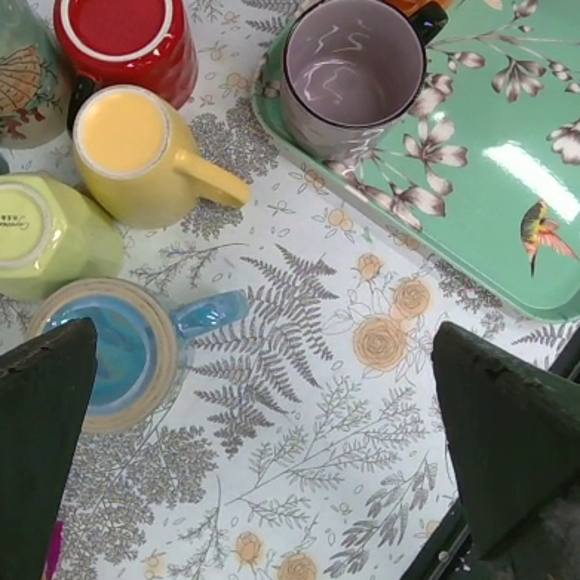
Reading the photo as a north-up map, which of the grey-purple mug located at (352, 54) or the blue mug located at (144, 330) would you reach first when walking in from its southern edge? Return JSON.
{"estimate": "the blue mug"}
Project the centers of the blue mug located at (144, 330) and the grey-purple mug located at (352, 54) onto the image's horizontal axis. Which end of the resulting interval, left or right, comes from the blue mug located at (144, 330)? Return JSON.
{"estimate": "left"}
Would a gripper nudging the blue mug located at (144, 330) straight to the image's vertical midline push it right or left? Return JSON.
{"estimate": "right"}
